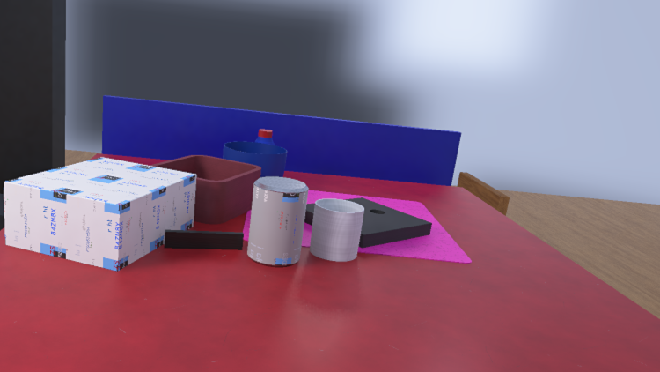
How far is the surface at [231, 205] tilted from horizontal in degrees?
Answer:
90
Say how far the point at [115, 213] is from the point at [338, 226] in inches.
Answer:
12
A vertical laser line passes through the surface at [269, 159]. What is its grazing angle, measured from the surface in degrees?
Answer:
1
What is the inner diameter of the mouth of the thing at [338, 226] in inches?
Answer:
3
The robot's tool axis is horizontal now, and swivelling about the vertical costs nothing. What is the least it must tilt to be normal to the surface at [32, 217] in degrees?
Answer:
0
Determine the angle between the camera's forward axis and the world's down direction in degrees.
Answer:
77
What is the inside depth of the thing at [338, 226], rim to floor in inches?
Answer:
3
